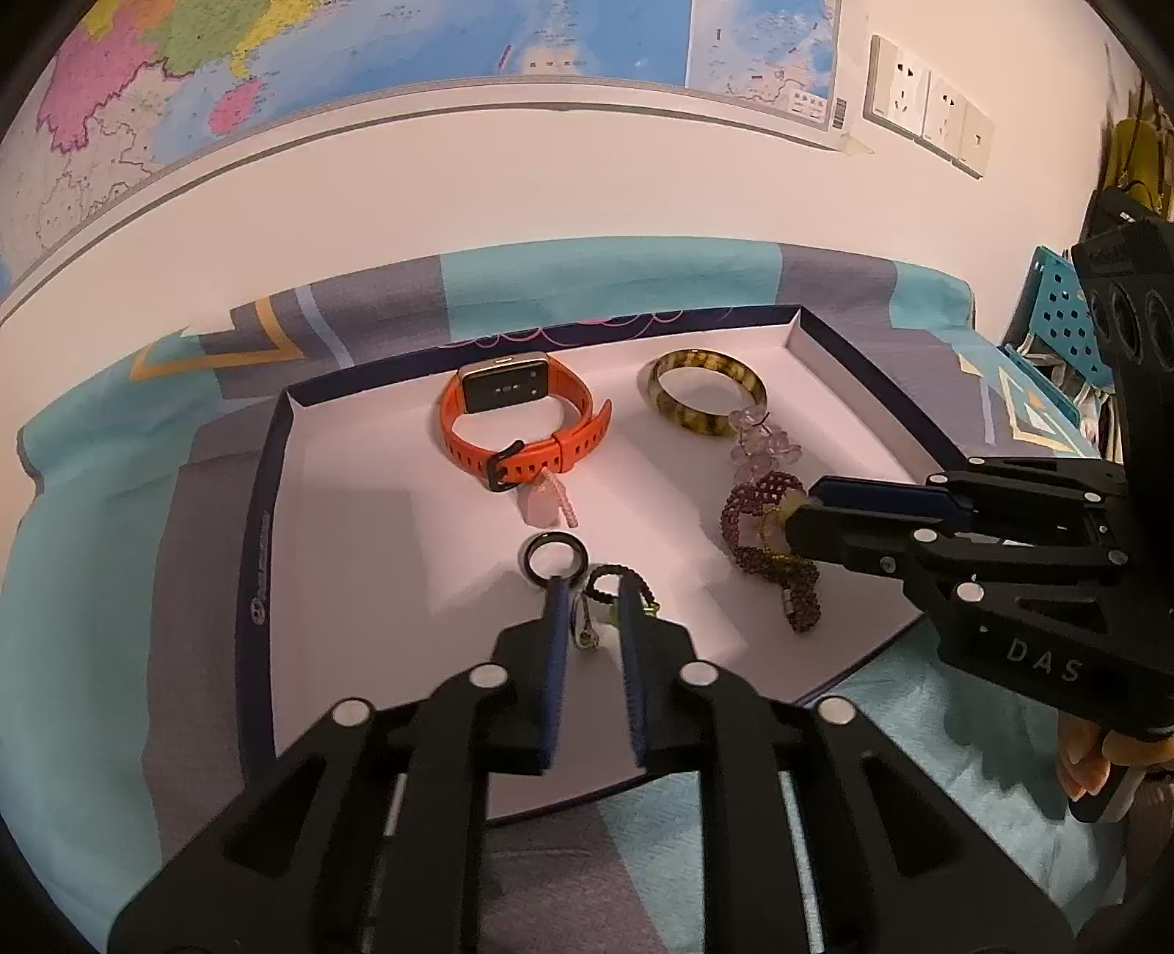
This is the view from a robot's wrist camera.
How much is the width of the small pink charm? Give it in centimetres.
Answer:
1.8
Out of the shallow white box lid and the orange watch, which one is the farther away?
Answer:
orange watch
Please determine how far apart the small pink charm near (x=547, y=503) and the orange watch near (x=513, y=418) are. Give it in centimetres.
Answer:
5.8
